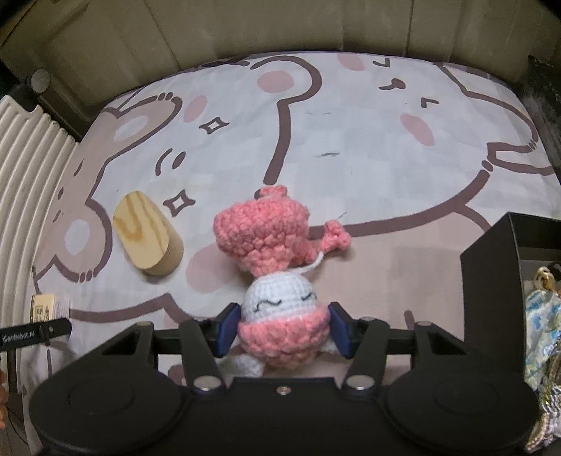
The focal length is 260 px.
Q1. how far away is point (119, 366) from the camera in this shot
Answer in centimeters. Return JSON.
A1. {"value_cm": 5.5}

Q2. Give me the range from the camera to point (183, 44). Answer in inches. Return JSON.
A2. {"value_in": 11.1}

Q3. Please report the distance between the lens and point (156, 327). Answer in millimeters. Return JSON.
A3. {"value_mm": 187}

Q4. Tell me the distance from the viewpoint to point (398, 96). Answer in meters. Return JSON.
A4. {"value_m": 0.240}

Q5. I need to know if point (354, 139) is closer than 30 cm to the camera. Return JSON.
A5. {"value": true}

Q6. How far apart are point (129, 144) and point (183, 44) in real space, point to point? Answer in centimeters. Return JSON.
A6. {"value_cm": 17.5}

